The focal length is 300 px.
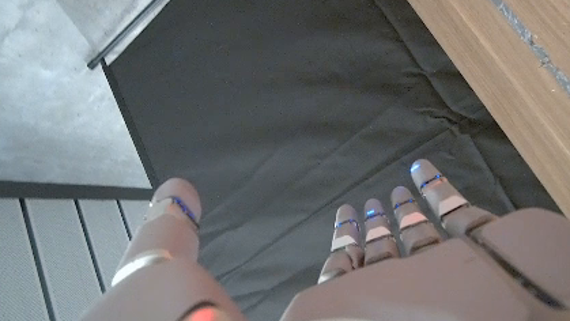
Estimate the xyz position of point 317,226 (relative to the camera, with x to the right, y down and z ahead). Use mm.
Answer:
(80, 143, 699)

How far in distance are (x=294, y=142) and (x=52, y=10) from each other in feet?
2.38

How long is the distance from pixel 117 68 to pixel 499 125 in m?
1.10

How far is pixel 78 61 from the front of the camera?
1.09 meters

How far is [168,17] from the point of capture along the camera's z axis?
985 mm

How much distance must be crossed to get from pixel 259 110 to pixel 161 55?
1.273ft

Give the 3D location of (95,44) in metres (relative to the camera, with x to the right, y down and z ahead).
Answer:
(-0.561, -0.320, 1.052)

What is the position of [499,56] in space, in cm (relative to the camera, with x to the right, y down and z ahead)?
(27.4, -12.2, 35.6)

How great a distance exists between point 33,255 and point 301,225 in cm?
121.1

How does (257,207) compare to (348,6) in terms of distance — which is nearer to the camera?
(348,6)

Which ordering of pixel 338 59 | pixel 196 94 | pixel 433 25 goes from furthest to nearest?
pixel 196 94, pixel 338 59, pixel 433 25

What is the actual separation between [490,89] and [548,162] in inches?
5.30

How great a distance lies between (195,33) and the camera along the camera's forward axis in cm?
92.9

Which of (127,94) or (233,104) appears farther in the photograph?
(127,94)

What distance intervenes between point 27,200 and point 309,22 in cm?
139.3

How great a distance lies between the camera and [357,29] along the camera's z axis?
67.9 cm

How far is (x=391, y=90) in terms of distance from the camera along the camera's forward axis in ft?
2.07

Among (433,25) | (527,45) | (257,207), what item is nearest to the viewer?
(527,45)

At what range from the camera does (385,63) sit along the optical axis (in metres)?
0.64

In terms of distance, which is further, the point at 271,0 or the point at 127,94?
the point at 127,94

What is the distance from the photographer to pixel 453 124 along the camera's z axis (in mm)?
559

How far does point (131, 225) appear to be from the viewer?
1.73 m

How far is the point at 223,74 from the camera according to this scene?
0.87 meters
